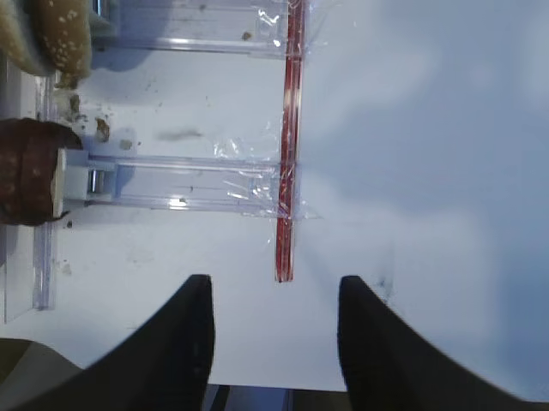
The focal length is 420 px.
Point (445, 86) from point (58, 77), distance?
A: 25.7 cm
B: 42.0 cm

A

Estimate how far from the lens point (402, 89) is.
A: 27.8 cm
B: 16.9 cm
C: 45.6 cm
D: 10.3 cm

A

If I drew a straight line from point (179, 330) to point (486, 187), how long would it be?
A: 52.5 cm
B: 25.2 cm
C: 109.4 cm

B

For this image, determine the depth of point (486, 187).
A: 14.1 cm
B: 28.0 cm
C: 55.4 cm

B

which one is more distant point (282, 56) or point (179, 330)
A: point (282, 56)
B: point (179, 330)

A

